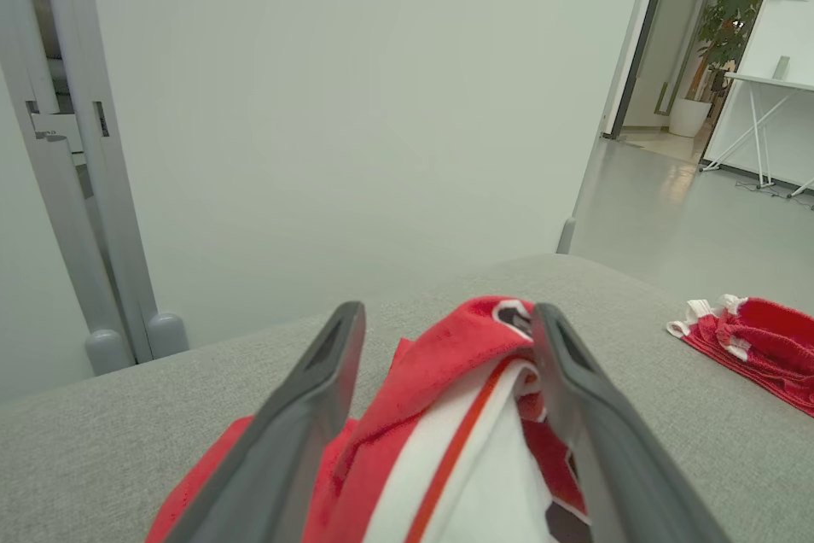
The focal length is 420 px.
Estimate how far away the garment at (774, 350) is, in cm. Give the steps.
Physical size ≈ 7.4 cm
Edge pixels: (756, 382), (797, 311)
Apparent size = √((797 − 756)² + (382 − 311)²) = 82 px
Depth = focal length × physical size / apparent size = 420 × 7.4 / 82 = 37.9 cm
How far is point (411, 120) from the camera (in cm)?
65.0
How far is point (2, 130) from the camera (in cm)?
36.4
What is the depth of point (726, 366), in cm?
37.9
